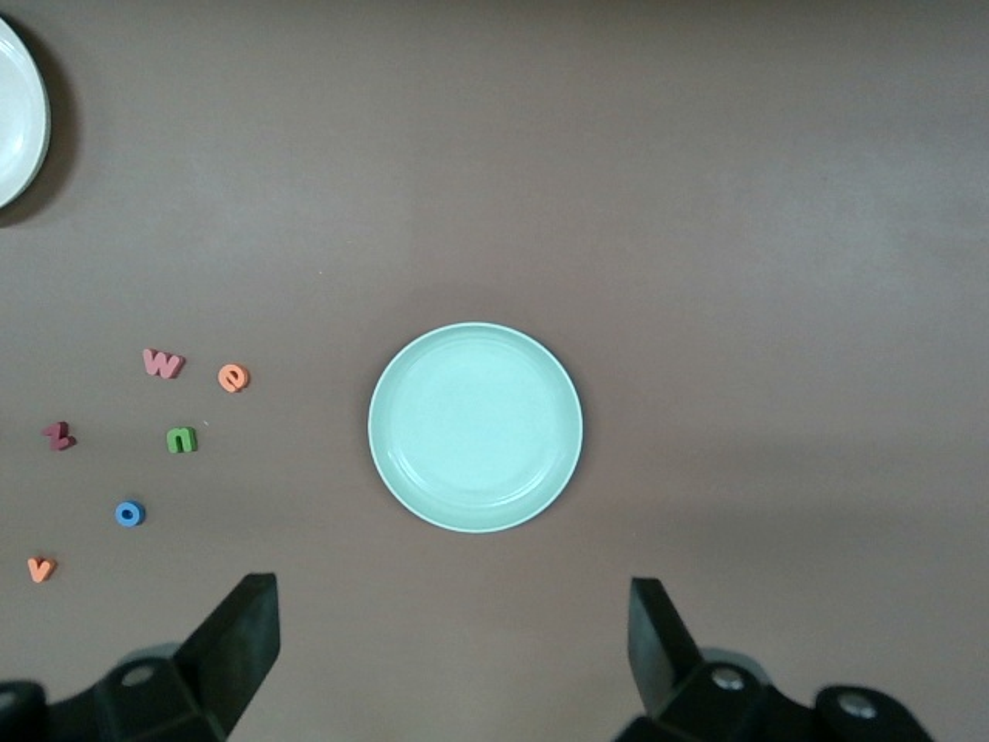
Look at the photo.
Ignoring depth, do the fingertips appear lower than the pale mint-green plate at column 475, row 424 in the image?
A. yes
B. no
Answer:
A
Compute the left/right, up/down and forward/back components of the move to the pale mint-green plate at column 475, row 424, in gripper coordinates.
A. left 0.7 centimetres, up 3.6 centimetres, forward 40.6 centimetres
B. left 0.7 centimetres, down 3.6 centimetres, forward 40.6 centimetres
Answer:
B
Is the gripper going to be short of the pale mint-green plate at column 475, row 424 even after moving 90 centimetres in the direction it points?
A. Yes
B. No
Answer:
B
